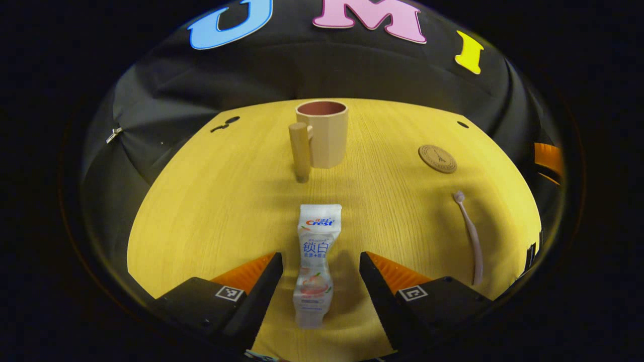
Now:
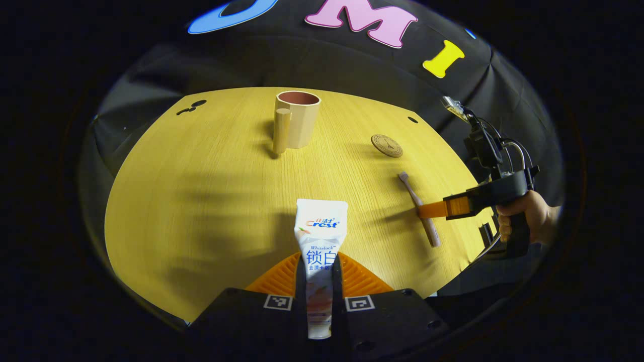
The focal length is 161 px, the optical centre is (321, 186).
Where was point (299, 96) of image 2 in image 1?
[322, 107]
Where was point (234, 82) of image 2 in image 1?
[267, 97]
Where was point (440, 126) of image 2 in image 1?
[492, 130]
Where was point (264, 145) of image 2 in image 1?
[292, 165]
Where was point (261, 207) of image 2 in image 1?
[277, 237]
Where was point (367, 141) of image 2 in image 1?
[413, 154]
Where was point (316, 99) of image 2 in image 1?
[342, 108]
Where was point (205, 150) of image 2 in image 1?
[231, 170]
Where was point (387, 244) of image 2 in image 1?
hidden
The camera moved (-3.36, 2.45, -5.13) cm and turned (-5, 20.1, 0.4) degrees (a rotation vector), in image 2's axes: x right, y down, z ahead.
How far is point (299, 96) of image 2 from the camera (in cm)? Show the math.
In image 1: (322, 107)
Lens distortion: too large to triangulate
Estimated depth ≈ 25.7 cm
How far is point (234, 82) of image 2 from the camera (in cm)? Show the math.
In image 1: (267, 97)
Lens distortion: too large to triangulate
Estimated depth ≈ 39.4 cm
